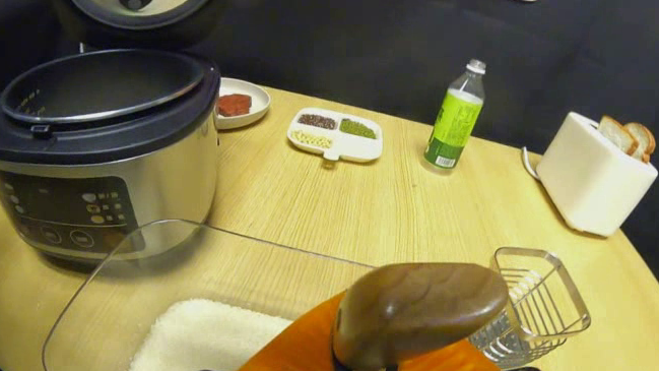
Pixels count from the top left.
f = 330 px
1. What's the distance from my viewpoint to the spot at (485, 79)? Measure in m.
I'd say 0.658 m.
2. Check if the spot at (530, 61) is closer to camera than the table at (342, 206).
No
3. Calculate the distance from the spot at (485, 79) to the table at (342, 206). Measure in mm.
Around 524 mm, point to point.
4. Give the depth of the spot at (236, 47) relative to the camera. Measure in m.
0.714 m, roughly.
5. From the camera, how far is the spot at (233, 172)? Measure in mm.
The depth is 430 mm.
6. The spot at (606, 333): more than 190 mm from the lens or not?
Yes
